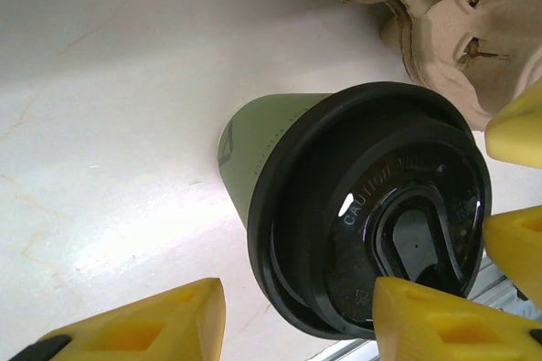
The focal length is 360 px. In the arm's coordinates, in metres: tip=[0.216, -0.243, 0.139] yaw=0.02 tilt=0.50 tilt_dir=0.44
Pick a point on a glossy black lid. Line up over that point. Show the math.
Glossy black lid: pixel (302, 218)
Spot straight below the gripper: (291, 286)
Offset right in the picture: about 0.004 m
Offset up in the picture: about 0.020 m
Picture right, in the arm's axes = (cos(yaw), sin(yaw)) = (cos(0.02), sin(0.02)) = (1.000, 0.020)
Picture up, in the arm's axes = (-sin(yaw), cos(yaw)) = (-0.020, 1.000)
Move = offset right * picture right + offset up * picture up = 0.004 * (1.000, 0.020) + 0.020 * (-0.020, 1.000) = (0.004, 0.020) m
Goal = tip + move = (0.216, -0.243) + (0.004, 0.020) = (0.220, -0.223) m
Distance to move = sqrt(0.004^2 + 0.020^2) = 0.02040 m
Lined up to begin with (within 0.02 m)? 0.02040 >= 0.02, so no
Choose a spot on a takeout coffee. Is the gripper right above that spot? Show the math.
Takeout coffee: pixel (352, 204)
Spot straight below the gripper: (291, 286)
Offset right in the picture: about 0.016 m
Offset up in the picture: about 0.023 m
Picture right, in the arm's axes = (cos(yaw), sin(yaw)) = (cos(0.02), sin(0.02)) = (1.000, 0.020)
Picture up, in the arm's axes = (-sin(yaw), cos(yaw)) = (-0.020, 1.000)
Move = offset right * picture right + offset up * picture up = 0.016 * (1.000, 0.020) + 0.023 * (-0.020, 1.000) = (0.016, 0.023) m
Goal = tip + move = (0.216, -0.243) + (0.016, 0.023) = (0.232, -0.220) m
Distance to move = sqrt(0.016^2 + 0.023^2) = 0.028 m
Lined up (within 0.02 m)? 0.028 >= 0.02, so no
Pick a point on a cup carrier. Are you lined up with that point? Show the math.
Cup carrier: pixel (457, 7)
Spot straight below the gripper: (291, 286)
Offset right in the picture: about 0.165 m
Offset up in the picture: about 0.094 m
Picture right, in the arm's axes = (cos(yaw), sin(yaw)) = (cos(0.02), sin(0.02)) = (1.000, 0.020)
Picture up, in the arm's axes = (-sin(yaw), cos(yaw)) = (-0.020, 1.000)
Move = offset right * picture right + offset up * picture up = 0.165 * (1.000, 0.020) + 0.094 * (-0.020, 1.000) = (0.163, 0.097) m
Goal = tip + move = (0.216, -0.243) + (0.163, 0.097) = (0.379, -0.146) m
Distance to move = sqrt(0.163^2 + 0.097^2) = 0.190 m
Lined up (within 0.02 m)? 0.190 >= 0.02, so no
